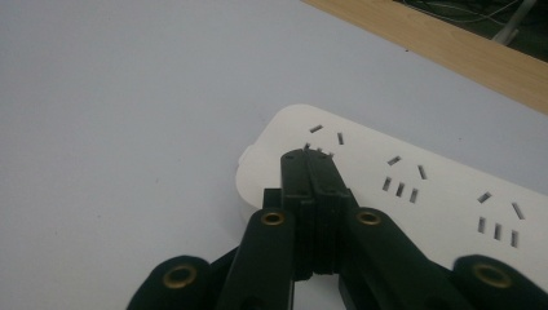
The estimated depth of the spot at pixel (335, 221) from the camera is 77 mm.
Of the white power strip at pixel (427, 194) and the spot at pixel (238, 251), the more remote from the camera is the white power strip at pixel (427, 194).
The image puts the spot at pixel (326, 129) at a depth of 148 mm.
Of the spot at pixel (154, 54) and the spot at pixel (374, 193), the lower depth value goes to the spot at pixel (374, 193).
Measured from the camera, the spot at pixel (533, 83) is 241 mm away.
